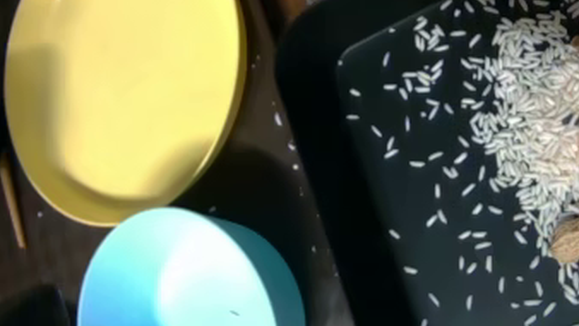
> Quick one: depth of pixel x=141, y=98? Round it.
33 cm.
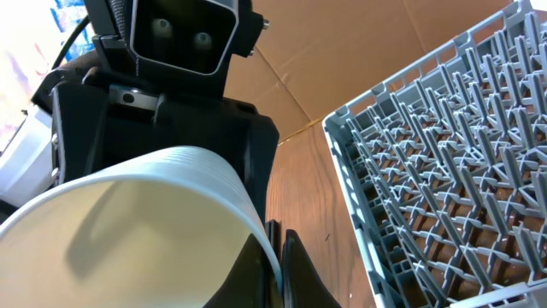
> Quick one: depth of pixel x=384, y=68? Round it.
80 cm.
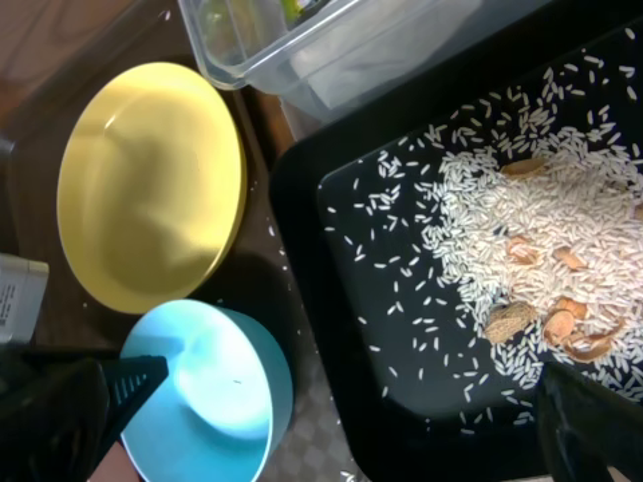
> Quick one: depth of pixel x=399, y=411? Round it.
24 cm.
